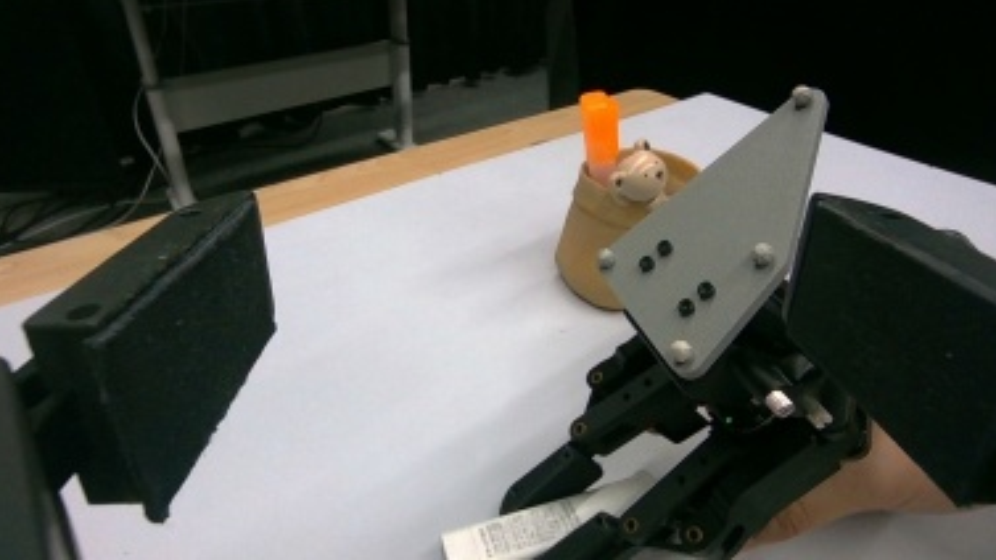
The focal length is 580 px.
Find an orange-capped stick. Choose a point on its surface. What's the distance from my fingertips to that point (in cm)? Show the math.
Where the fingertips would meet: pixel (537, 254), depth: about 11.2 cm
Orange-capped stick: pixel (595, 104), depth: about 31.7 cm
Forward = object depth - fingertip depth = 31.7 - 11.2 = 20.5 cm
Right of the fingertips: about 5.1 cm
Down from the fingertips: about -7.9 cm
Total distance = sqrt(forward^2 + right^2 + down^2) = sqrt(20.5^2 + 5.1^2 + (-7.9)^2) = 22.6 cm
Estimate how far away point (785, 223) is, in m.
0.149
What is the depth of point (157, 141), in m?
1.732
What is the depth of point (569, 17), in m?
1.559
